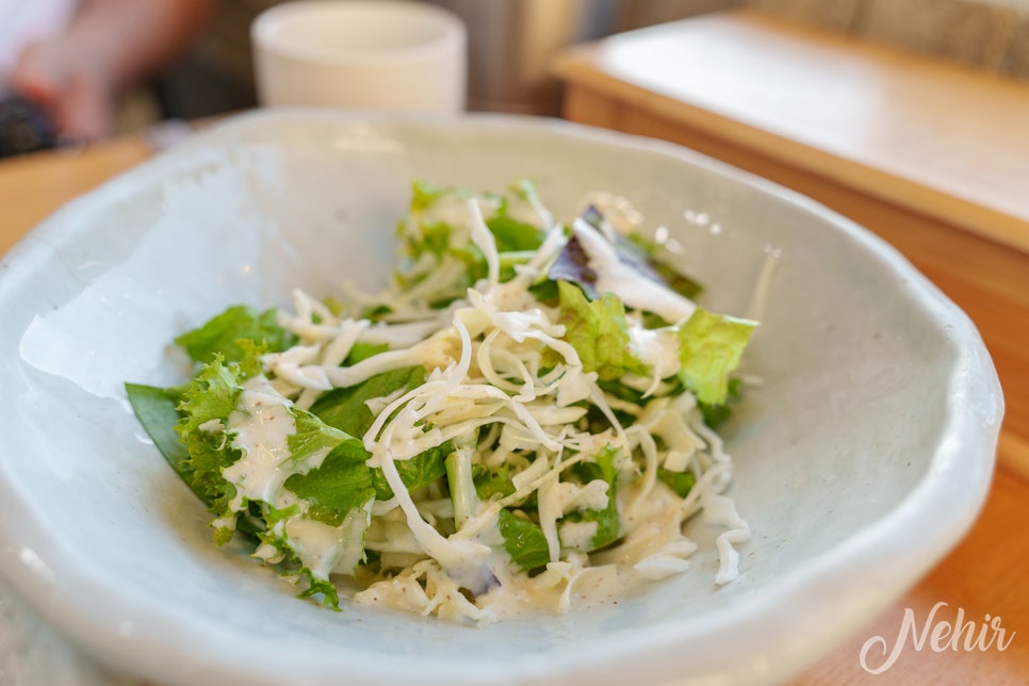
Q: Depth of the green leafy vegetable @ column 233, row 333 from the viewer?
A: ~12.3 inches
